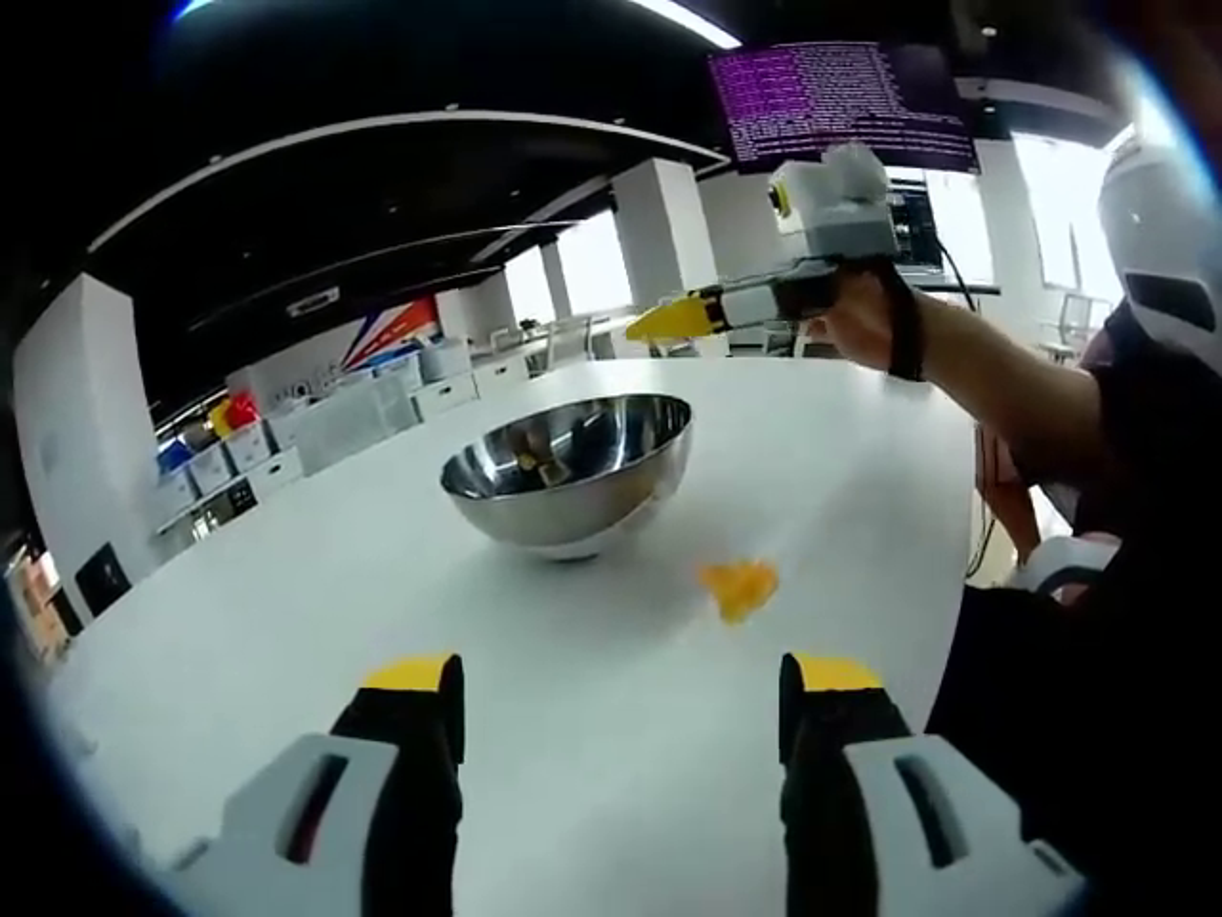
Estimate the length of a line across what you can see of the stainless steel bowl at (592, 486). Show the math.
Actual size ≈ 15.3 cm
Opposite edges: (465, 515), (688, 446)
Size in pixels = √((688 − 465)² + (515 − 446)²) = 233 px
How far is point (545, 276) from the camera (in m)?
5.931
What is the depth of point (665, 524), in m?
0.339
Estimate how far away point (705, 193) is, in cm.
413.9
